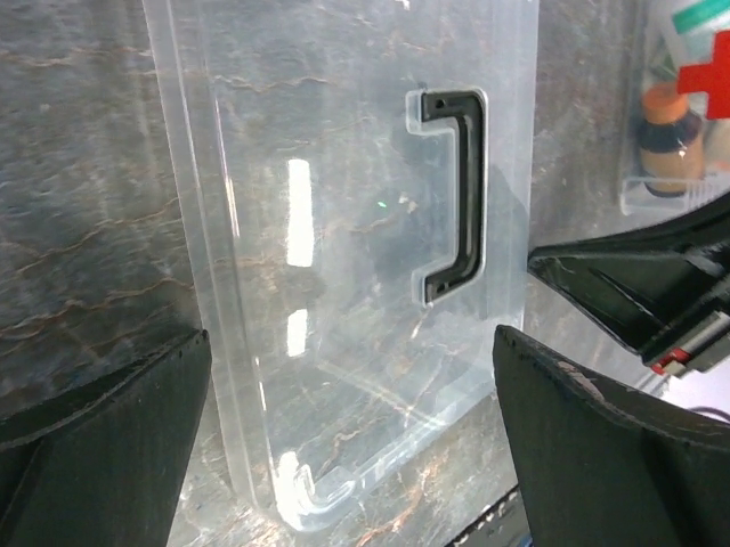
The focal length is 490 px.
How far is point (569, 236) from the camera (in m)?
0.348
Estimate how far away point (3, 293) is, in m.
0.113
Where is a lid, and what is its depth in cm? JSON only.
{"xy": [664, 103], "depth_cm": 36.6}
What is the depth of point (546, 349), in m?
0.119
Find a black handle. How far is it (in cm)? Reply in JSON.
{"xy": [459, 105], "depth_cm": 22.2}
